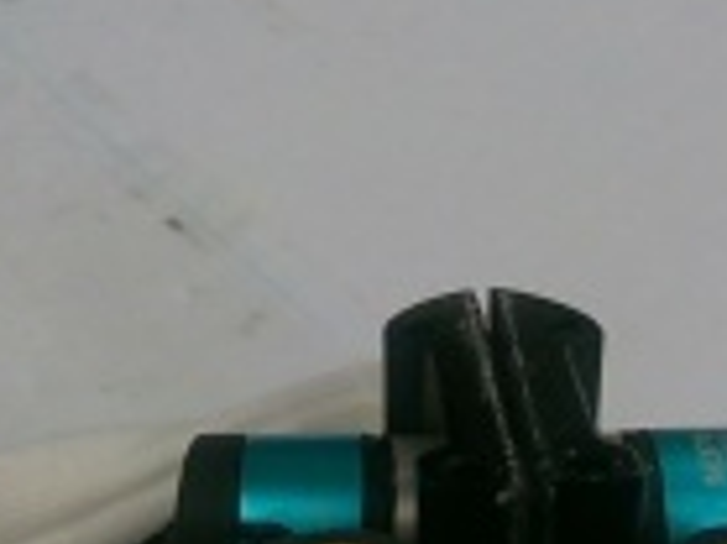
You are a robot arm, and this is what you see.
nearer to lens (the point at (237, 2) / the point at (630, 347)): point at (630, 347)
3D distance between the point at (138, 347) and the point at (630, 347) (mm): 96
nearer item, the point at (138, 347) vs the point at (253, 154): point at (138, 347)
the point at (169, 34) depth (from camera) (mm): 290
